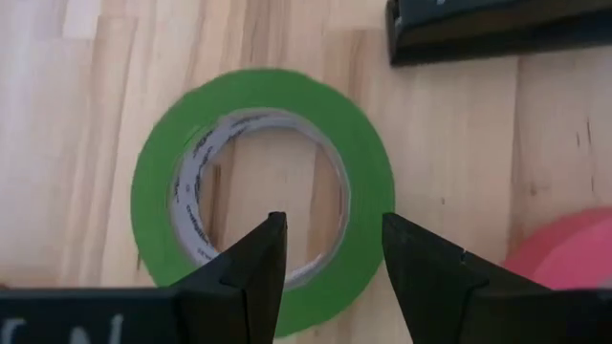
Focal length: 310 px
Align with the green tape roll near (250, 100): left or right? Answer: left
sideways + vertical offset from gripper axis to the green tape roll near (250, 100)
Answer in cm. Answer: 3.6cm left; 3.9cm up
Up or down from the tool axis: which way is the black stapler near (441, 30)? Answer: up
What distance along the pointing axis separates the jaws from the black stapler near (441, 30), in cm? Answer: 5.5cm
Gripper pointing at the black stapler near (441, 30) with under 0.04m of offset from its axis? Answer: no
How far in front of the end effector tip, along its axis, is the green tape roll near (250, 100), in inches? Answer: 1.8in
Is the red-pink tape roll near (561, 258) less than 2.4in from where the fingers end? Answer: no
